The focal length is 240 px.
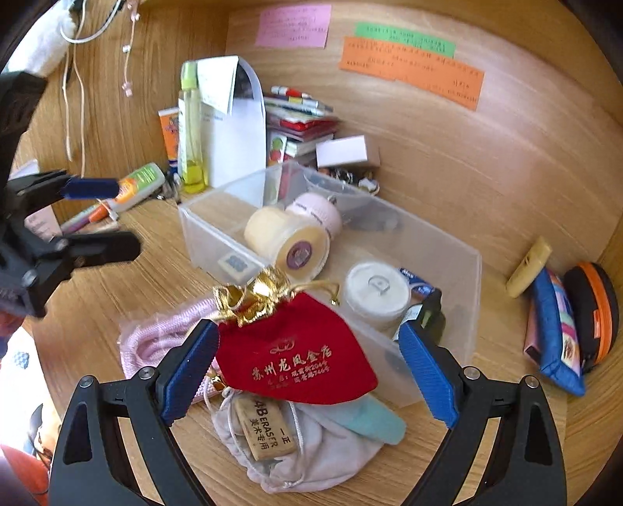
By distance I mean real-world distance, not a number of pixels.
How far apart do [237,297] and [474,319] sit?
16.4cm

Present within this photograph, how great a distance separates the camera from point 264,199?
287 mm

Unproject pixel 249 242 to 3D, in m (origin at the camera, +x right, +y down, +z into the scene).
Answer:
(-0.057, -0.016, 0.230)

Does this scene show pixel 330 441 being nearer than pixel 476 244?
Yes

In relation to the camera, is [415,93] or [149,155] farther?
[149,155]

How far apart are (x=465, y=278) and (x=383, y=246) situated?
4.12 inches

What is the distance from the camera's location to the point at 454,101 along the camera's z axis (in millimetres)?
226

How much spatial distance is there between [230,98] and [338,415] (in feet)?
0.972

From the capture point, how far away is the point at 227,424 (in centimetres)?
11.2

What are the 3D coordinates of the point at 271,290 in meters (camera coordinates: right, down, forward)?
(-0.020, 0.017, 0.132)

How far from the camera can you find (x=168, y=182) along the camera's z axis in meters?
0.359

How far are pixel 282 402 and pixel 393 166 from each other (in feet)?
1.114

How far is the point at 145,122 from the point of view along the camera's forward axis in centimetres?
29.7

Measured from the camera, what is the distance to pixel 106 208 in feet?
0.888

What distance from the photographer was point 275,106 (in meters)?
0.276

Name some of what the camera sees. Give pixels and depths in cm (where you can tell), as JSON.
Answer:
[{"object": "red velvet pouch", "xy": [304, 366], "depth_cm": 11.5}, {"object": "grey drawstring bag", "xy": [323, 455], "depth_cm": 11.2}, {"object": "white tin", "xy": [374, 292], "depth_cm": 20.7}, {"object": "blue pencil case", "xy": [557, 339]}, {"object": "black-orange round case", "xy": [596, 311]}, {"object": "eraser", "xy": [265, 432], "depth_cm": 10.5}]

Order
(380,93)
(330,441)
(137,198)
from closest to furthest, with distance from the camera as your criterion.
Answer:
(330,441) → (380,93) → (137,198)

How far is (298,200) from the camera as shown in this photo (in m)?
0.248
